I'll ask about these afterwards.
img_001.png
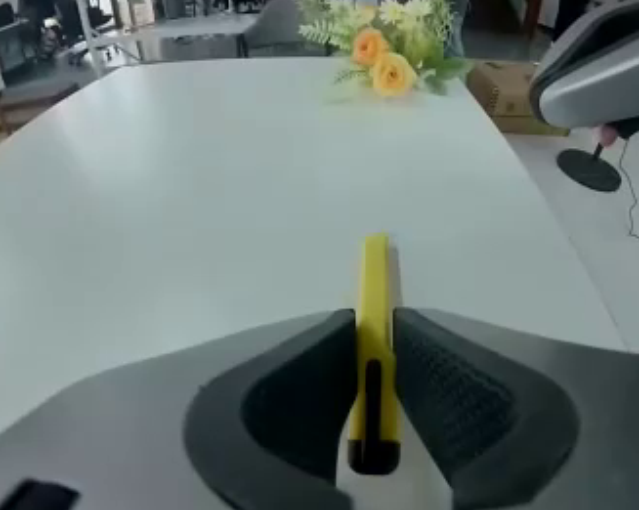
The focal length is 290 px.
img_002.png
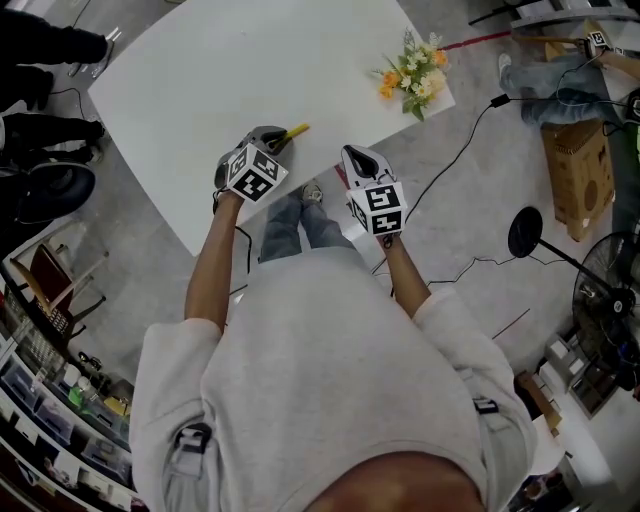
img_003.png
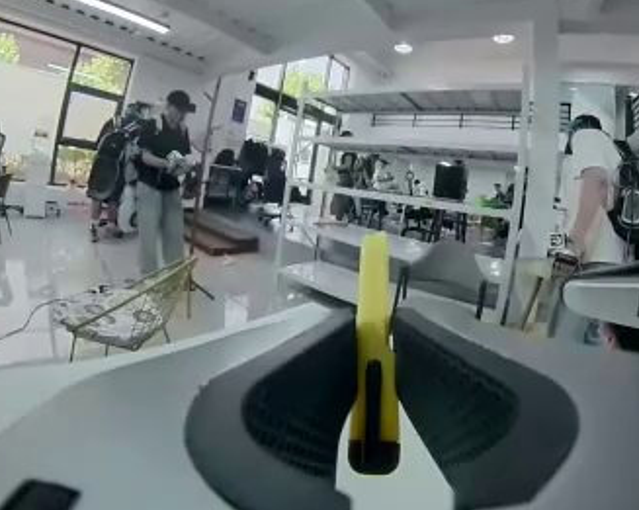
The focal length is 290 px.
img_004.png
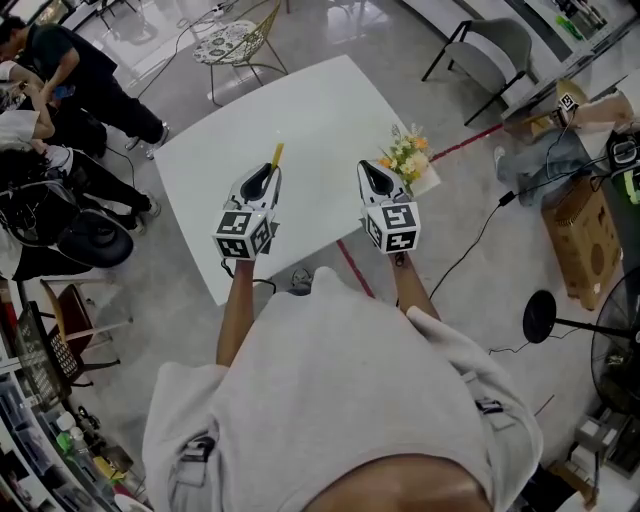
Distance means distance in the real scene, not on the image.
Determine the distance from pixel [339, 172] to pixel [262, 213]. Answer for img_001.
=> 6.2 cm
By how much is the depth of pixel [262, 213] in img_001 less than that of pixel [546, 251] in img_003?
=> 163.7 cm
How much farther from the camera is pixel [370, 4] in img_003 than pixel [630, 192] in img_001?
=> 81.4 cm
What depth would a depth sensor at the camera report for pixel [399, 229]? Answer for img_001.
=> 16.5 cm
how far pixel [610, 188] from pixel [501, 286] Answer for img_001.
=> 186.7 cm
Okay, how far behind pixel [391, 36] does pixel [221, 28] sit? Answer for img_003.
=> 49.6 cm
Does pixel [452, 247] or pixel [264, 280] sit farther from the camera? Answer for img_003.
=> pixel [264, 280]
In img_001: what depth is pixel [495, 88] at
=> 135.7 cm
